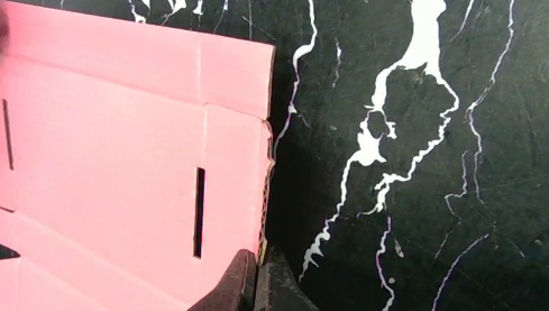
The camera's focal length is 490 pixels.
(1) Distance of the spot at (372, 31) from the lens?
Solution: Approximately 13.5 cm
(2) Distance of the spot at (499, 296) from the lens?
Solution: Approximately 11.5 cm
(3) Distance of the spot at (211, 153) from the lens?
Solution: Approximately 16.3 cm
